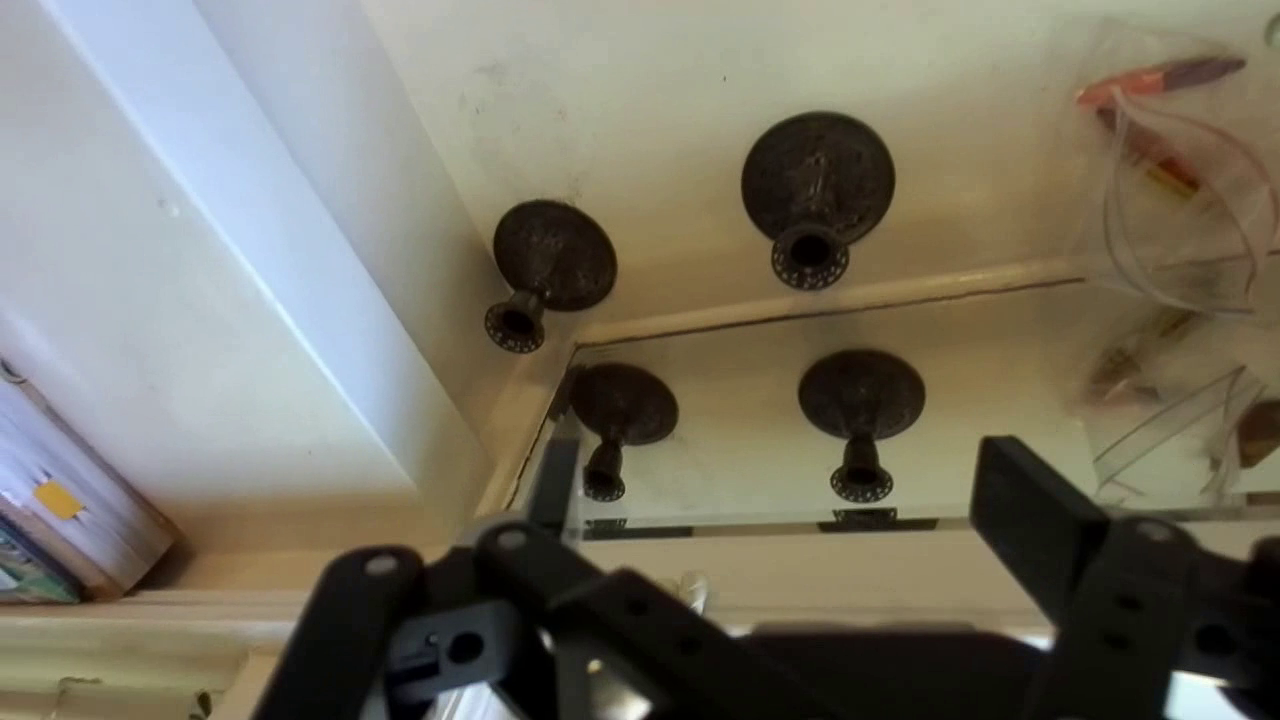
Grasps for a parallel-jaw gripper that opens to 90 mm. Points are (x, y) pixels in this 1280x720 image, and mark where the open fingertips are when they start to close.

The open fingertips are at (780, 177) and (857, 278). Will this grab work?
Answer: Yes

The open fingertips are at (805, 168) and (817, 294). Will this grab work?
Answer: Yes

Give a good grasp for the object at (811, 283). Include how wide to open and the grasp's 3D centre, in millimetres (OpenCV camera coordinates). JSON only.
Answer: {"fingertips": [[757, 233], [867, 238]], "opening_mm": 62, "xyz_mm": [95, -74, 417]}

